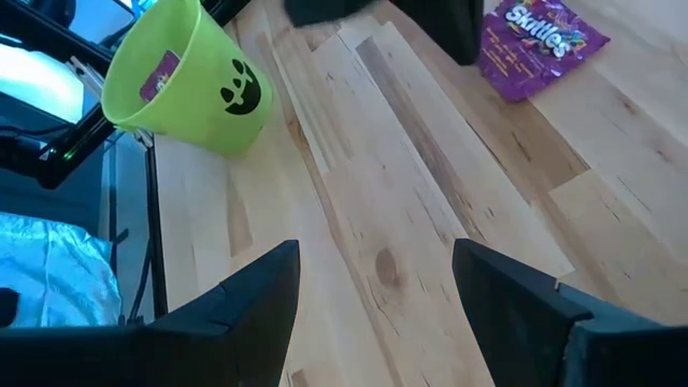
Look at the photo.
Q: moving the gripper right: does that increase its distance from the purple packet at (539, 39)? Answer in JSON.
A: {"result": false}
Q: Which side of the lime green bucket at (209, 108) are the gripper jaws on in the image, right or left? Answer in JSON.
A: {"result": "right"}
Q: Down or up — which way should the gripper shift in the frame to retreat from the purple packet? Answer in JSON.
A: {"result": "down"}
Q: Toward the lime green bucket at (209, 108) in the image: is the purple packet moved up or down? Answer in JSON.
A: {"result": "down"}
